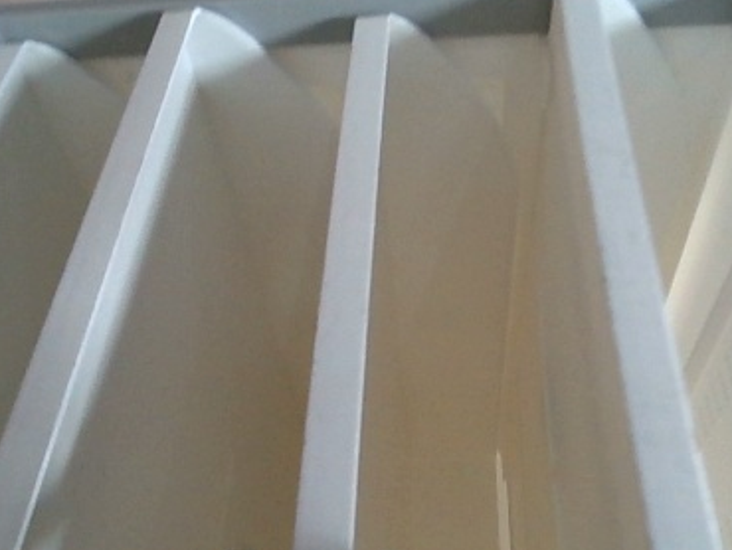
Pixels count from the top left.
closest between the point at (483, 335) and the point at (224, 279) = the point at (224, 279)
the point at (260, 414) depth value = 0.363 metres
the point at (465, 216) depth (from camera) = 0.338 metres
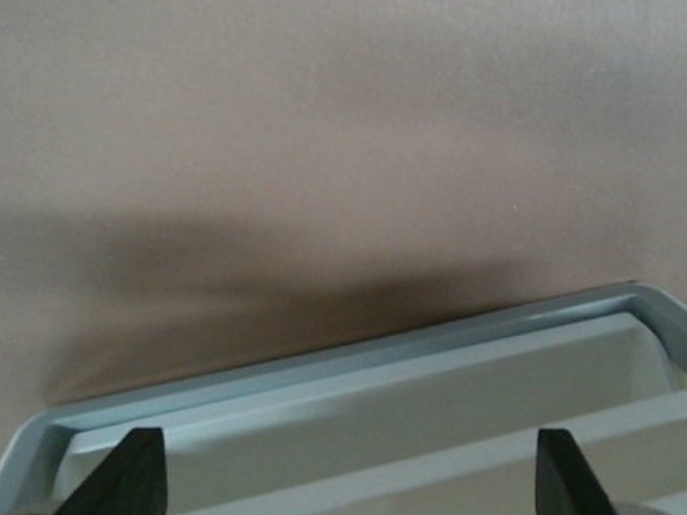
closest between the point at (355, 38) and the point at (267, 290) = the point at (355, 38)
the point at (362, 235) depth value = 0.266 metres
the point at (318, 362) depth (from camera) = 0.275 metres
